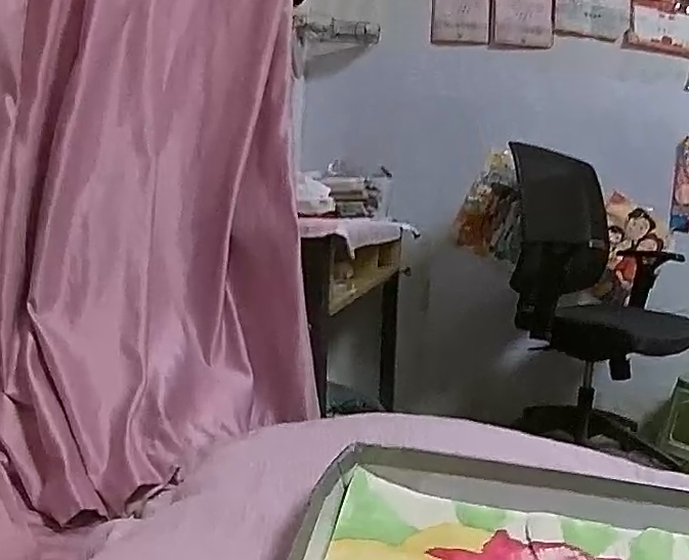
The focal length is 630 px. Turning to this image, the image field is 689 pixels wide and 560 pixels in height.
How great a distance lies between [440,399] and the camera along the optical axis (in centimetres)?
212.4

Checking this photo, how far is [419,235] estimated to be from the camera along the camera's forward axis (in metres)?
2.111

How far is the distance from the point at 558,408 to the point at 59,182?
1.591 metres

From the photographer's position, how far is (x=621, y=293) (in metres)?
1.961

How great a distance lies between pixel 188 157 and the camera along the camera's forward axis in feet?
3.295

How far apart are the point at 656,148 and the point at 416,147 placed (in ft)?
2.635

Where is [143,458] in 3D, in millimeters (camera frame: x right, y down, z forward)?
(-231, 186, 670)

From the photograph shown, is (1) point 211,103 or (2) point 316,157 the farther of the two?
(2) point 316,157

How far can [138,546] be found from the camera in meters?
0.338

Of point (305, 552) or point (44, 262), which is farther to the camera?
point (44, 262)

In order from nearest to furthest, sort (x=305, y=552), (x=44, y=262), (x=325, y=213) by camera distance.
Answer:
(x=305, y=552) → (x=44, y=262) → (x=325, y=213)

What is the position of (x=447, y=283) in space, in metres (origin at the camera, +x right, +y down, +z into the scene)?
(0.342, 0.008, 2.102)

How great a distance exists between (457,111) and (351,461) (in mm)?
1844

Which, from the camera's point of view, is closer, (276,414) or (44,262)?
(44,262)

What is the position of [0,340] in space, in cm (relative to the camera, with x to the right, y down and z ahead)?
(-42.4, 4.2, 69.6)

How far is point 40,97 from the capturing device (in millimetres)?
761

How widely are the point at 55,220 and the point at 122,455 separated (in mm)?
329

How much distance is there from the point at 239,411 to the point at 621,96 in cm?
171.6

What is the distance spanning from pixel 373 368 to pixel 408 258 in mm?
392

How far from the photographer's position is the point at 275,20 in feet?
3.561

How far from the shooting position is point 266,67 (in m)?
1.060

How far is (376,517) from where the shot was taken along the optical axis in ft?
1.190

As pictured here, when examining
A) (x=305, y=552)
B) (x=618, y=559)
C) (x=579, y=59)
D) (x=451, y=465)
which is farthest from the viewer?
(x=579, y=59)
